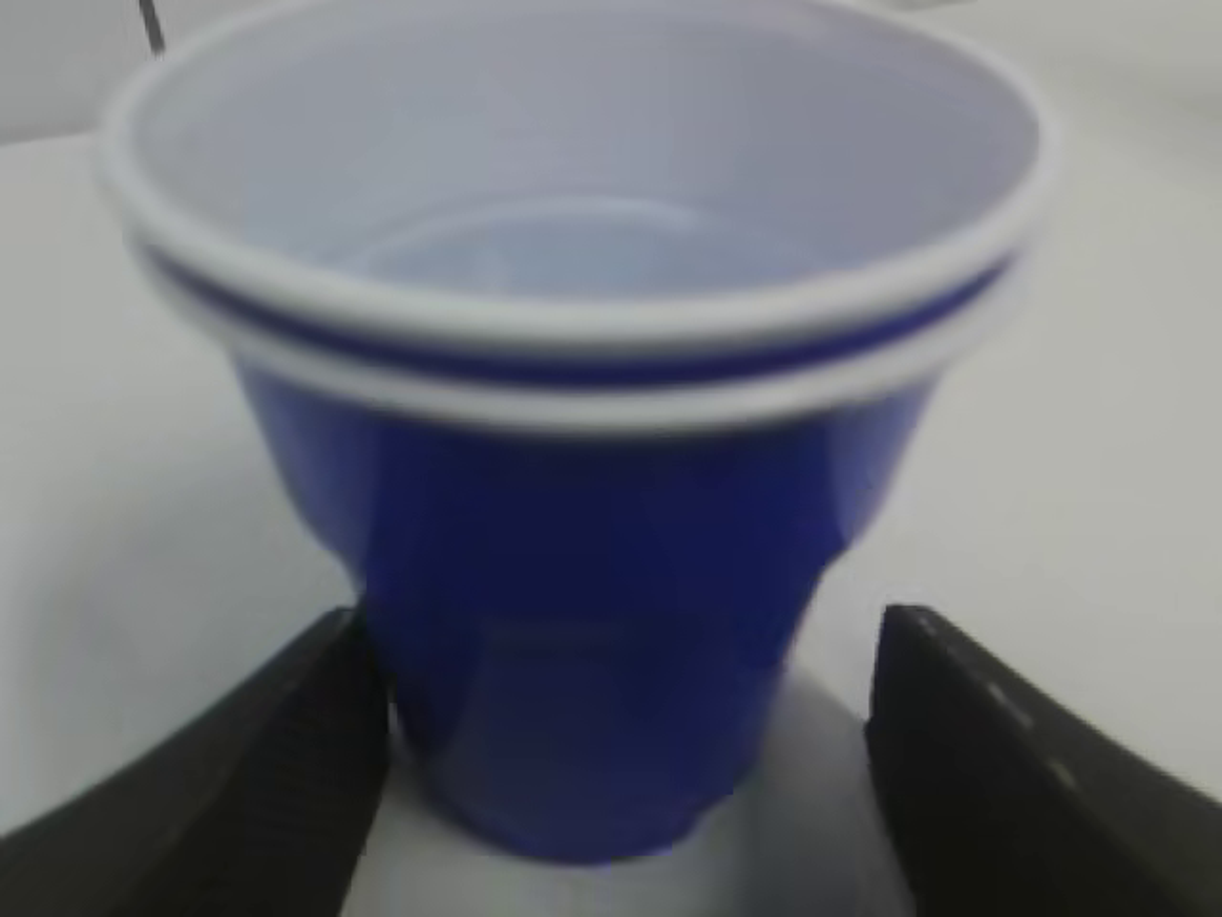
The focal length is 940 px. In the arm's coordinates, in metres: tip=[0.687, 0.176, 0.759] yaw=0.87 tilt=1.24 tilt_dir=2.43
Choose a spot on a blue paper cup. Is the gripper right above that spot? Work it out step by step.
Blue paper cup: at (461, 176)
Where the gripper would land: (623, 735)
Error right in the picture: about -0.022 m
Error up in the picture: about 0.031 m
Picture right, in the arm's axes = (cos(yaw), sin(yaw)) = (cos(0.87), sin(0.87)) = (0.645, 0.764)
Picture up, in the arm's axes = (-sin(yaw), cos(yaw)) = (-0.764, 0.645)
Move = error right * picture right + error up * picture up = -0.022 * (0.645, 0.764) + 0.031 * (-0.764, 0.645) = (-0.038, 0.003) m
Target = tip + move = (0.687, 0.176) + (-0.038, 0.003) = (0.649, 0.179) m
Distance to move = sqrt((-0.038)^2 + 0.003^2) = 0.038 m
Lined up (within 0.02 m)? 0.038 >= 0.02, so no
